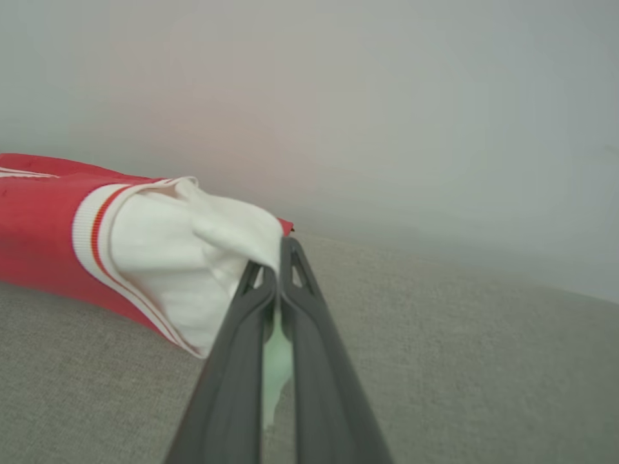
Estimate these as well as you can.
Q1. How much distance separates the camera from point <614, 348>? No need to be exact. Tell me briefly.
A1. From where the picture was taken, point <614, 348> is about 26 cm away.

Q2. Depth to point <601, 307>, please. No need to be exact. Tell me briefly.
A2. Relative to the camera, point <601, 307> sits at a depth of 30 cm.

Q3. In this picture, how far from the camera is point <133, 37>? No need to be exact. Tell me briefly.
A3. From where the picture was taken, point <133, 37> is about 31 cm away.

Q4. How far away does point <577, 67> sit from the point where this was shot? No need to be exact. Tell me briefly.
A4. From where the picture was taken, point <577, 67> is about 29 cm away.

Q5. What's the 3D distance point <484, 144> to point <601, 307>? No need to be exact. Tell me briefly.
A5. Point <484, 144> and point <601, 307> sit about 18 cm from each other.

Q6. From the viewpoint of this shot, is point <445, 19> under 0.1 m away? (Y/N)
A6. N

